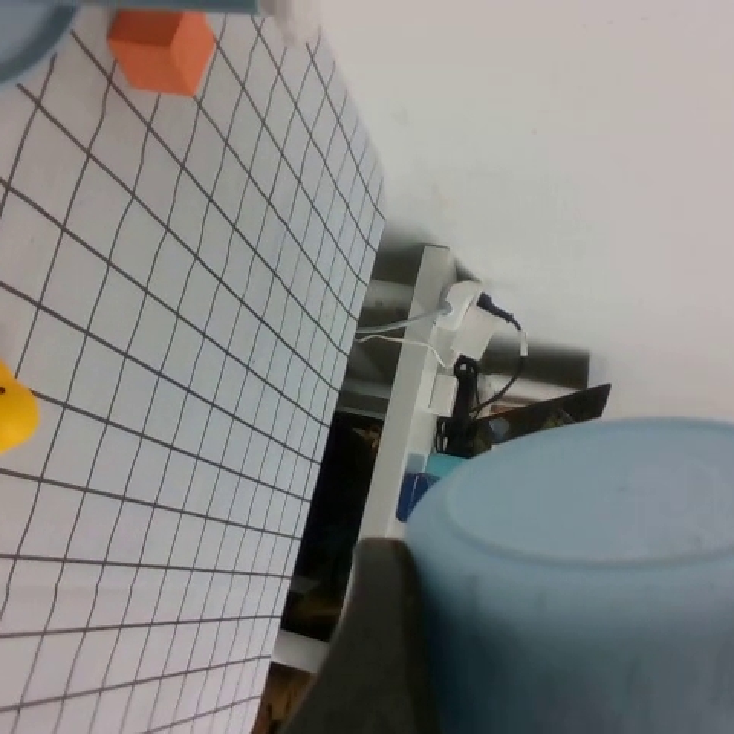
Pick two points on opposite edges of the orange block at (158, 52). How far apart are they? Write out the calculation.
Actual span ≈ 5.6 cm
Edges: (111, 52), (211, 54)
Apparent span = √((211 − 111)² + (54 − 52)²) = 100 px
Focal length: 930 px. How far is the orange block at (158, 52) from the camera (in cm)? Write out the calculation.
Distance from the camera = focal length × actual span ÷ apparent span = 930 × 5.6 ÷ 100 = 52.1 cm
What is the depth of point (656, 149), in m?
0.784
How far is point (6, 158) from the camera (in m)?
0.429
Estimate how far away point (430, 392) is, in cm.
121.6
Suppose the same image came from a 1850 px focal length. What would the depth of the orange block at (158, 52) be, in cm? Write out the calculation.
Distance from the camera = focal length × actual span ÷ apparent span = 1850 × 5.6 ÷ 100 = 103.6 cm
